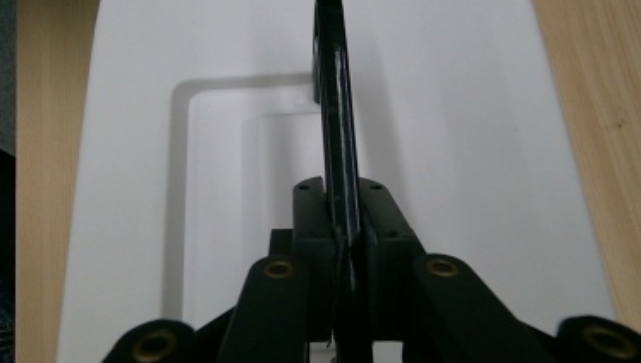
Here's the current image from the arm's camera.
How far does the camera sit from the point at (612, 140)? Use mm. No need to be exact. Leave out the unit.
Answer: 293
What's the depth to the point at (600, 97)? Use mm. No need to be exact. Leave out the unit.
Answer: 301
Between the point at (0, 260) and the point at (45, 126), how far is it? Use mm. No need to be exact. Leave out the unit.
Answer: 153
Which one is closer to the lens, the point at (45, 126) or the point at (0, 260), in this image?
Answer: point at (45, 126)
